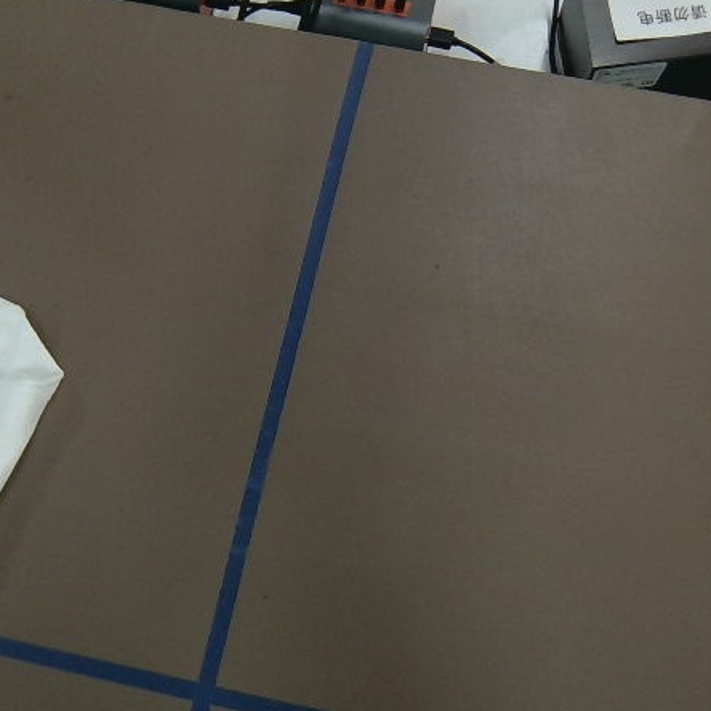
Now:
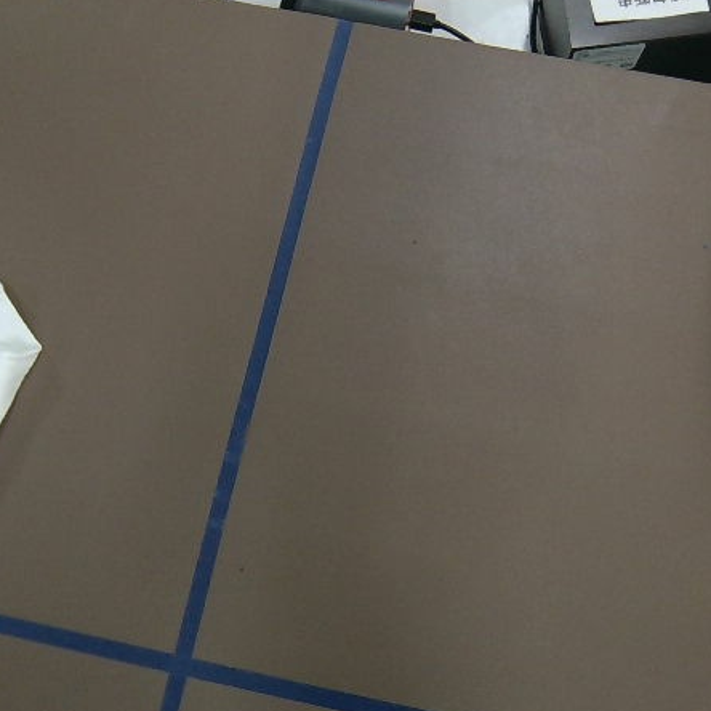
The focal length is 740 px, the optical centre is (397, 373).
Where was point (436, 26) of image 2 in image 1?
[454, 43]
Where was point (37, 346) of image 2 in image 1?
[60, 373]
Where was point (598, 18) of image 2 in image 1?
[619, 36]
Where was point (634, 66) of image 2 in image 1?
[655, 84]
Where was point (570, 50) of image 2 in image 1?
[591, 69]
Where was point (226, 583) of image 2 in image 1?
[250, 611]
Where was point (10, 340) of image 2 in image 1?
[33, 367]
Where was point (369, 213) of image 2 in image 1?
[390, 238]
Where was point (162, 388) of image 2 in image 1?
[184, 414]
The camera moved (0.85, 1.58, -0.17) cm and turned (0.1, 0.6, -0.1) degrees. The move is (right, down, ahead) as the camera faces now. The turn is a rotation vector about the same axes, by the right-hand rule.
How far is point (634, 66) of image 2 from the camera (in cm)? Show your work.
Match in image 1: (655, 84)
Lens distortion: small
Without the rotation = (655, 84) rotated by (-0.1, -0.6, 0.1) degrees = (647, 87)
Disparity in y = 87 − 66 = 21 px
Pixels from centre = 87 − 373 = -286 px
Depth = (focal length × move down − pixels from centre × move ahead) / disparity = (740 × 1.58 − (-286) × (-0.17)) / 21 = (1169.2 − 48.62) / 21 = 1120.58 / 21 = 53.4 cm
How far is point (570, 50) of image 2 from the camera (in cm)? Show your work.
Match in image 1: (591, 69)
Lens distortion: small
Without the rotation = (591, 69) rotated by (-0.1, -0.6, 0.1) degrees = (583, 72)
Disparity in y = 72 − 50 = 22 px
Pixels from centre = 72 − 373 = -301 px
Depth = (focal length × move down − pixels from centre × move ahead) / disparity = (740 × 1.58 − (-301) × (-0.17)) / 22 = (1169.2 − 51.17) / 22 = 1118.03 / 22 = 50.8 cm
